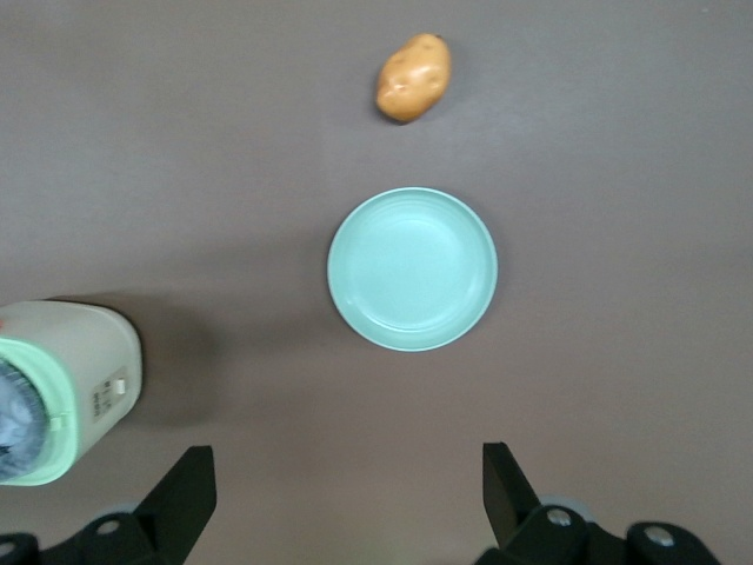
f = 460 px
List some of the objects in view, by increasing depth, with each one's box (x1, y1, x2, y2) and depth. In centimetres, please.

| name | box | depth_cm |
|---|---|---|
| white cylindrical container | [0, 300, 142, 486] | 45.4 |
| brown potato | [376, 33, 452, 122] | 46.5 |
| turquoise plate | [328, 187, 498, 352] | 55.3 |

